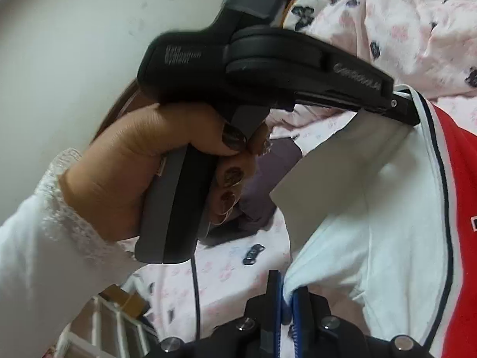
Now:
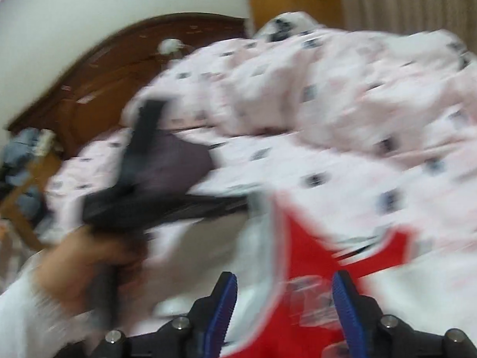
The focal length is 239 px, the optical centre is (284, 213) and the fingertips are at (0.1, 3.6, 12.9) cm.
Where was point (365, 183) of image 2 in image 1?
[474, 124]
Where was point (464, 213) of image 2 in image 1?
out of view
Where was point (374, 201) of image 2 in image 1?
out of view
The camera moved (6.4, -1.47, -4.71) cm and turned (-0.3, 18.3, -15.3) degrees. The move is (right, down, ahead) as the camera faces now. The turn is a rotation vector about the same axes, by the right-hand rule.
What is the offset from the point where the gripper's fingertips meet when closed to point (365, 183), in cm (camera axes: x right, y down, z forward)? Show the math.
Match in image 1: (474, 124)
Lens distortion: too large to triangulate
Estimated depth ≈ 32.3 cm
Right of the camera ≈ 11.4 cm
Down from the camera ≈ -4.3 cm
From the fingertips = (right, down, depth) − fingertips = (11.4, -4.3, 32.3) − (0.1, 3.6, 12.9) = (11.3, -7.9, 19.4) cm
Is that point where the fingertips would close? no
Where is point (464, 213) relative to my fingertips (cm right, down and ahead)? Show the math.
Match in image 1: out of view, so can't triangulate
Estimated depth ≈ 23.5 cm
Right of the camera ≈ 22.3 cm
Down from the camera ≈ 0.0 cm
From the fingertips = (right, down, depth) − fingertips = (22.3, 0.0, 23.5) − (0.1, 3.6, 12.9) = (22.2, -3.6, 10.6) cm
Is that point where the fingertips would close? no
